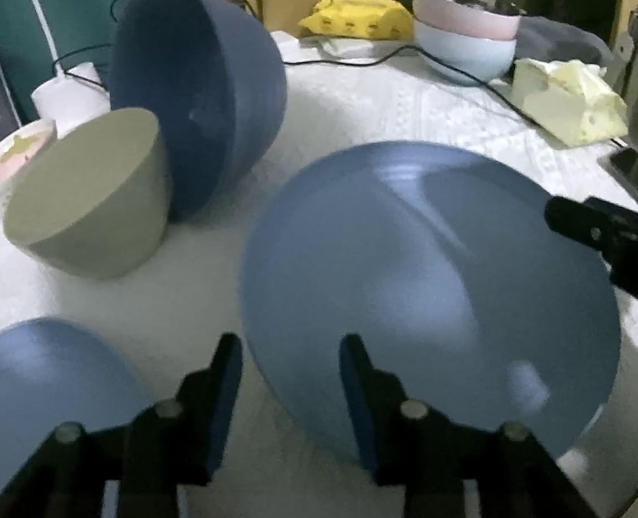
estimated 3D distance, the spot at pixel x=52, y=70 to the spot at pixel x=7, y=346: 36.0 centimeters.
lens-to-spot at pixel x=373, y=261 distance: 17.8 centimeters.
distance camera to the spot at pixel x=207, y=304: 18.1 centimeters.
